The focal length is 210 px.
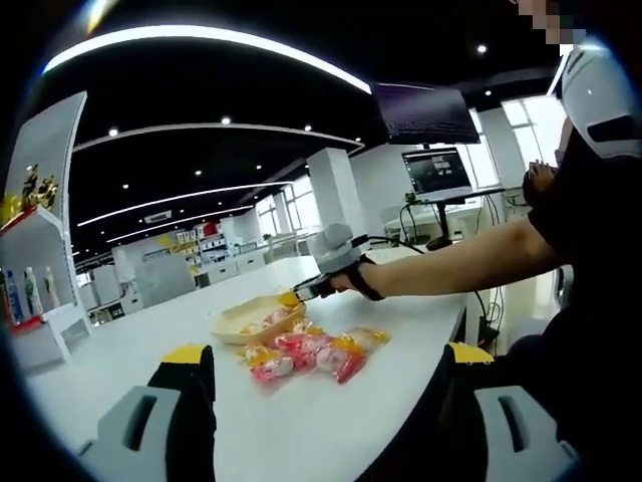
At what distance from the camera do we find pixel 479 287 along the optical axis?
26.5cm

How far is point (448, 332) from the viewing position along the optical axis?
230 mm

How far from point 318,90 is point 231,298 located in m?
3.123

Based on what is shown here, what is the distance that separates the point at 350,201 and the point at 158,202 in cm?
459.2

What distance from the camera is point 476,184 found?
331.6 centimetres

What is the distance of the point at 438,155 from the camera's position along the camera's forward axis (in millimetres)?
892

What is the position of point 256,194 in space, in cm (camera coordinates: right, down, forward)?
(-198.3, -140.5, 551.5)

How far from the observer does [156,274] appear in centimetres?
116.6

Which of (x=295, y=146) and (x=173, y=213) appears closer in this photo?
(x=295, y=146)

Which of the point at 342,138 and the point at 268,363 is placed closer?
the point at 268,363

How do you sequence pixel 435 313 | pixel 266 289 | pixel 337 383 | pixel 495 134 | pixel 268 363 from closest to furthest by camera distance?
pixel 337 383
pixel 268 363
pixel 435 313
pixel 266 289
pixel 495 134

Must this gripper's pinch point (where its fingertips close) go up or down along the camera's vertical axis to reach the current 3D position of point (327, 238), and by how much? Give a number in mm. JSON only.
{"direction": "up", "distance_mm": 61}

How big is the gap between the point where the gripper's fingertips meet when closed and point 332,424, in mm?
114

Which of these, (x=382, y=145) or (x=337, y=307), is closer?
(x=337, y=307)

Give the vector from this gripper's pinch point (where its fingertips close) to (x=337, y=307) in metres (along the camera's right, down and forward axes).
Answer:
(0.022, 0.079, 0.304)

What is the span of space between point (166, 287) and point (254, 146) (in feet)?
11.094

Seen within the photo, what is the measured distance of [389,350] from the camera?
240mm

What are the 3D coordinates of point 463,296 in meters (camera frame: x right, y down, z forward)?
(0.233, 0.088, 0.304)

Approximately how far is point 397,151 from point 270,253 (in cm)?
372.9

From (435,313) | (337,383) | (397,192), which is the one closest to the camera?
(337,383)

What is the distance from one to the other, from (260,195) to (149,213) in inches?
132.22

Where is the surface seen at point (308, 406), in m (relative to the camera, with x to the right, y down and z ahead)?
(-0.020, 0.166, 0.173)

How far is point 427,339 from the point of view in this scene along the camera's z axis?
0.768 feet

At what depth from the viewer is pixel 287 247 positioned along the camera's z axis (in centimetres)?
304.9

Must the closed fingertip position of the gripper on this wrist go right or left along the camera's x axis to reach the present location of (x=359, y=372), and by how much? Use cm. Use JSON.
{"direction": "right", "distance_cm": 3.9}

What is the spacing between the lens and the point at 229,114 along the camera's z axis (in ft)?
8.187

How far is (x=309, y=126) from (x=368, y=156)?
6.718 ft
